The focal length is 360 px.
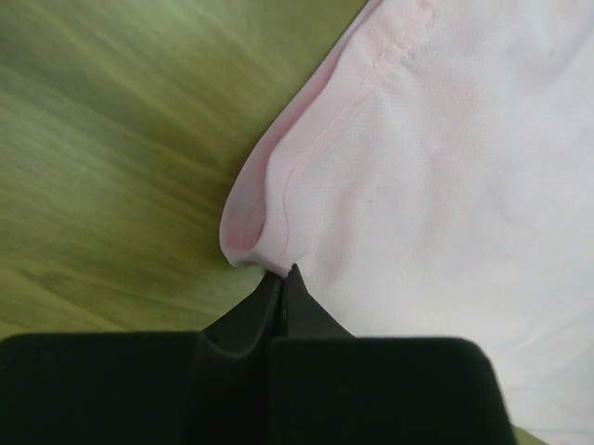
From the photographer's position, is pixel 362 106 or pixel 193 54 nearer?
pixel 193 54

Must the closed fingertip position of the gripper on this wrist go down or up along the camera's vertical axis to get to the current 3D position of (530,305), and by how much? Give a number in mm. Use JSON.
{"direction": "down", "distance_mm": 28}

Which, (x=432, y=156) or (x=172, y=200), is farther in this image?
(x=432, y=156)

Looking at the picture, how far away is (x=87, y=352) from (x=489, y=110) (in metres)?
0.173

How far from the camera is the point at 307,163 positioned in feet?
0.480

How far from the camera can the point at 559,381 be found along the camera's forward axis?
0.838 feet

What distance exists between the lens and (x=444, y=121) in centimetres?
15.5

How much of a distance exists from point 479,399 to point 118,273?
0.462ft

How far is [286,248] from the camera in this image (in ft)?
0.497

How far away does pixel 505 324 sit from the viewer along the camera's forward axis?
0.703 ft

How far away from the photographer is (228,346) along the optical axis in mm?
70

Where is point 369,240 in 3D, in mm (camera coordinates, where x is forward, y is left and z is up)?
(165, -32, -6)

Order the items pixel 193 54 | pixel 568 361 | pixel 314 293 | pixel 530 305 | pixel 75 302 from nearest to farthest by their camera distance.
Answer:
pixel 193 54 < pixel 75 302 < pixel 314 293 < pixel 530 305 < pixel 568 361

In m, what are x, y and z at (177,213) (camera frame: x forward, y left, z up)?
(0.139, 0.047, 0.005)

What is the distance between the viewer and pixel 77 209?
0.129 metres

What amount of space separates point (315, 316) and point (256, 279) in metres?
0.073

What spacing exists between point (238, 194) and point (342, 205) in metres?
0.045

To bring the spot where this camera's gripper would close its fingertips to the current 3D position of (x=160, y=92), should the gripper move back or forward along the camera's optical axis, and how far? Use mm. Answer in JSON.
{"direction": "back", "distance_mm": 27}

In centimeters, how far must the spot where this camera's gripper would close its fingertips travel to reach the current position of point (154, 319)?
5.9

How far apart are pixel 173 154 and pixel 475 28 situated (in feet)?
0.416

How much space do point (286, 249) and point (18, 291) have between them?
102 millimetres

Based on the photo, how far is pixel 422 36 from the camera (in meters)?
0.138

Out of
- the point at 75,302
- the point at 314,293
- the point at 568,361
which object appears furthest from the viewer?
the point at 568,361

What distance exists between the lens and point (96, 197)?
12.9cm

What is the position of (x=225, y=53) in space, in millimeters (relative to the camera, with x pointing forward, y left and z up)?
(123, 25, 59)

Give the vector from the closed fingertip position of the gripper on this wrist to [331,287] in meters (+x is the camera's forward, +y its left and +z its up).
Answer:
(0.019, -0.021, -0.009)

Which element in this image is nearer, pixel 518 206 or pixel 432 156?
pixel 432 156
